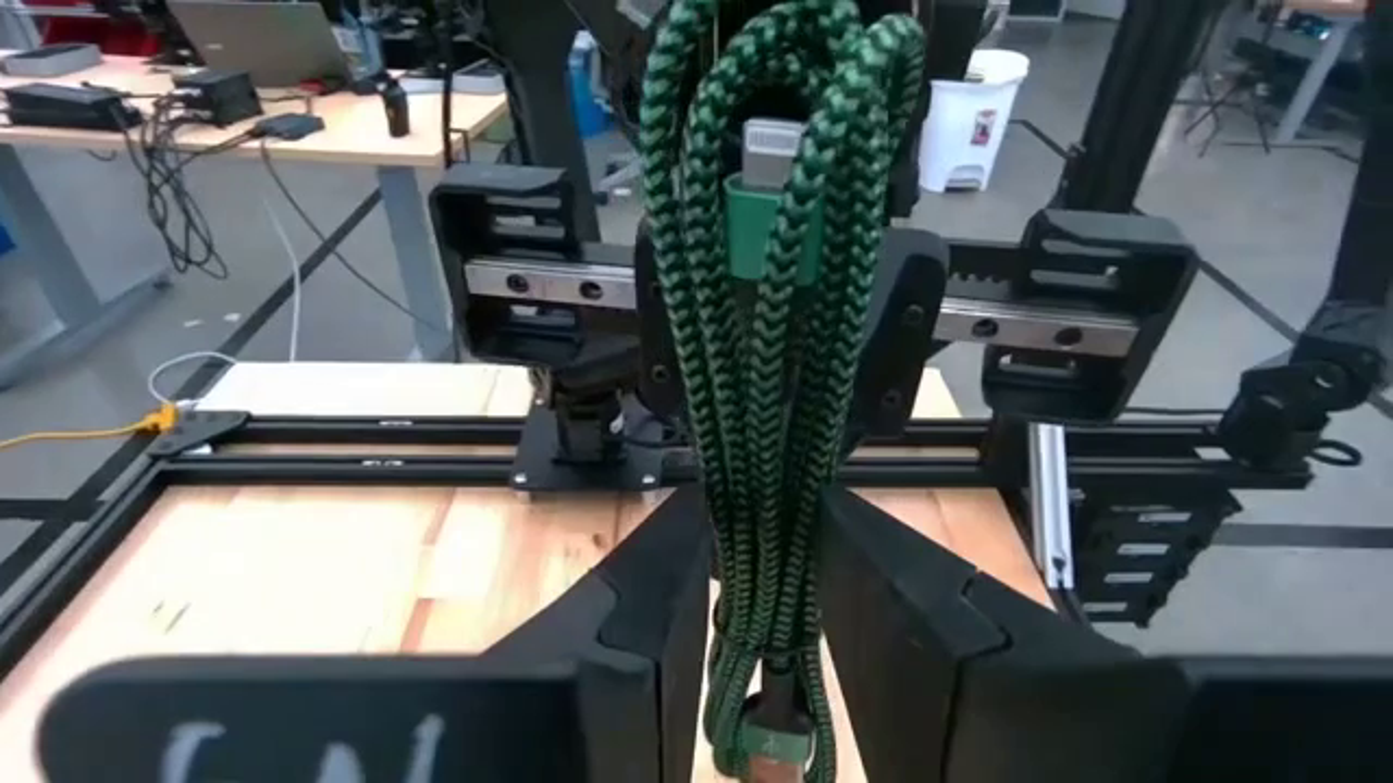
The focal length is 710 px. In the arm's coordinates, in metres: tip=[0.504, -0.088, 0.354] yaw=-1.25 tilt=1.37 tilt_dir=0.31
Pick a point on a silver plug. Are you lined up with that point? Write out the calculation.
Silver plug: pixel (773, 153)
Where the gripper would land, going straight down: (767, 521)
Error right in the image ~ -0.003 m
Error up in the image ~ 0.009 m
Image right, in the arm's axes = (cos(yaw), sin(yaw)) = (cos(-1.25), sin(-1.25)) = (0.315, -0.949)
Image up, in the arm's axes = (-sin(yaw), cos(yaw)) = (0.949, 0.315)
Move = error right * image right + error up * image up = -0.003 * (0.315, -0.949) + 0.009 * (0.949, 0.315) = (0.008, 0.006) m
Goal = tip + move = (0.504, -0.088) + (0.008, 0.006) = (0.512, -0.082) m
Distance to move = sqrt(0.008**2 + 0.006**2) = 0.010 m
Lined up (within 0.02 m)? 0.010 < 0.02, so yes
